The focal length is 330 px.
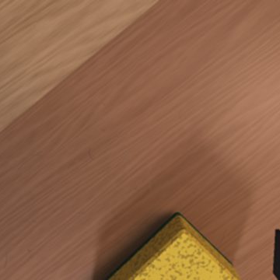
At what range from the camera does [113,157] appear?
10.13 inches

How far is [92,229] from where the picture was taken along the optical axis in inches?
10.47

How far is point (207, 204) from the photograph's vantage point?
0.869ft

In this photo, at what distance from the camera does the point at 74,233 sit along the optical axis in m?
0.266

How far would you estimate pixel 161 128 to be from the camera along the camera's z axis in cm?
25.5

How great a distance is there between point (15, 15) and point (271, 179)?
22.9 cm

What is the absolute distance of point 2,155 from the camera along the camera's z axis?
10.05 inches

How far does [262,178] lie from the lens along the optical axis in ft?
0.861

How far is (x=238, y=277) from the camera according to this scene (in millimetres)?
247

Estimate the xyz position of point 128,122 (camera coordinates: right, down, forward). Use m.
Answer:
(-0.009, -0.013, 0.253)

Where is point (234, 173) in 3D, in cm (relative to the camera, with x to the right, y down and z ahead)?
(7.4, 2.6, 26.1)

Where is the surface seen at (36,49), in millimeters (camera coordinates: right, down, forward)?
(-76, -67, 244)

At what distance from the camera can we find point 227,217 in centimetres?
26.7
